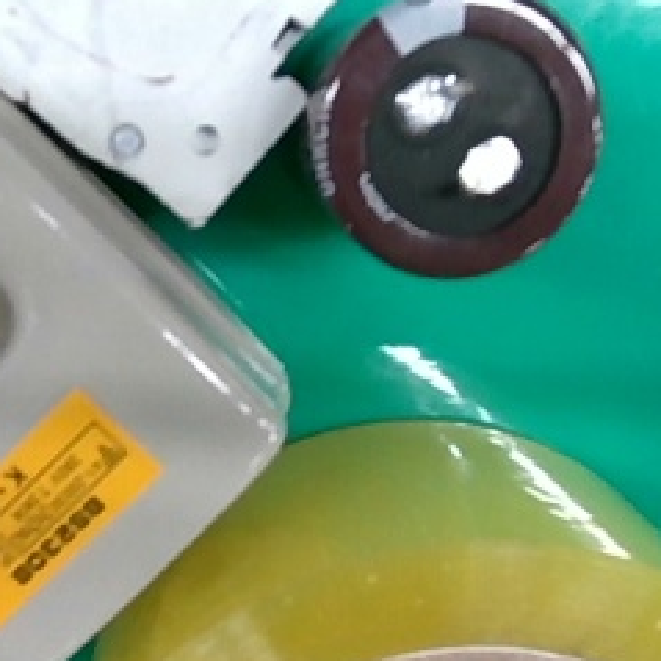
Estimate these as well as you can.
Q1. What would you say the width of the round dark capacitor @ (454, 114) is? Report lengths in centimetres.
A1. 2.9 centimetres.

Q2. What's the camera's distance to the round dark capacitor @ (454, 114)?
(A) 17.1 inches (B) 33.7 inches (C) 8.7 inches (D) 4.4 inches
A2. D

